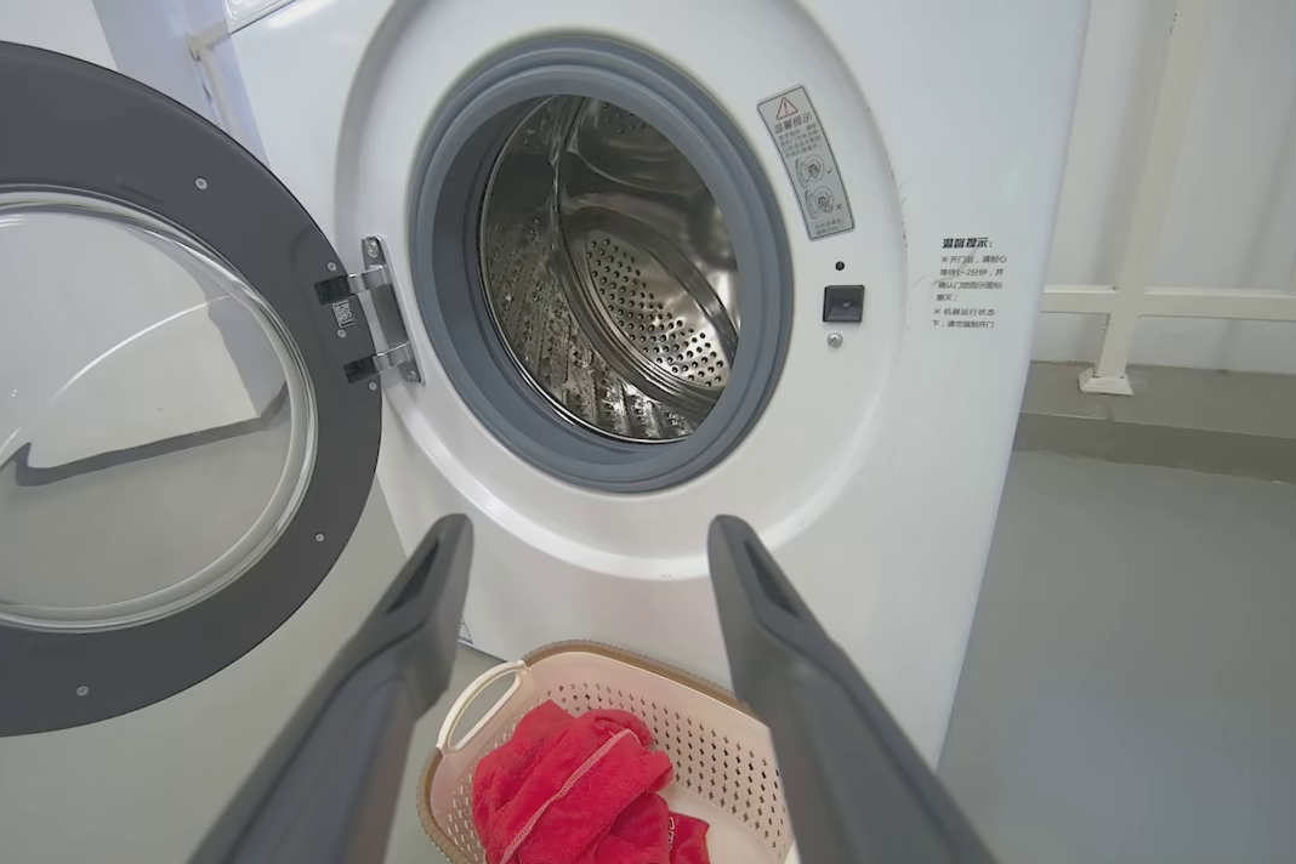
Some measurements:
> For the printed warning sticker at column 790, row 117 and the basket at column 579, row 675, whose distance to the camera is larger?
The basket.
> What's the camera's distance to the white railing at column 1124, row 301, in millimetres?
Roughly 834 millimetres.
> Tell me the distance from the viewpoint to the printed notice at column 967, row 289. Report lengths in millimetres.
Roughly 289 millimetres.
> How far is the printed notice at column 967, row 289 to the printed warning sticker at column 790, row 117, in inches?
Roughly 5.0 inches.
